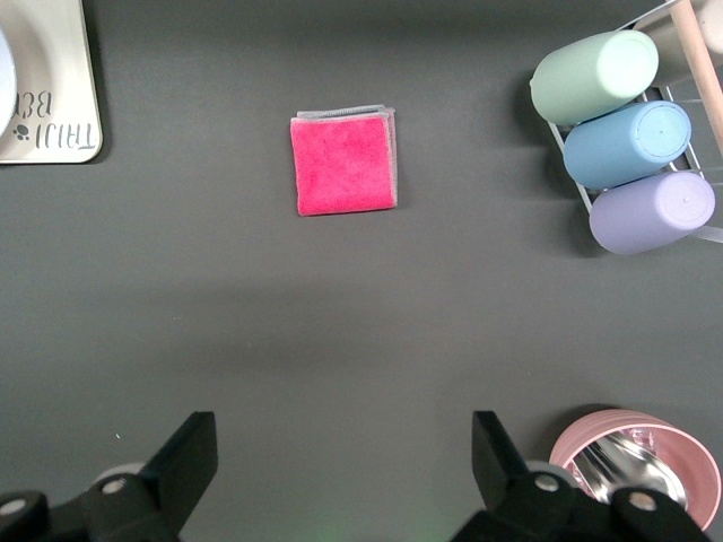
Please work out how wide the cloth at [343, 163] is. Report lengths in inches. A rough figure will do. About 5 inches across.
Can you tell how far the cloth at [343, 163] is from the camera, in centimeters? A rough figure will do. Approximately 52 centimeters.
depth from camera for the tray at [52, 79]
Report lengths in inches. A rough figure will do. 21 inches.
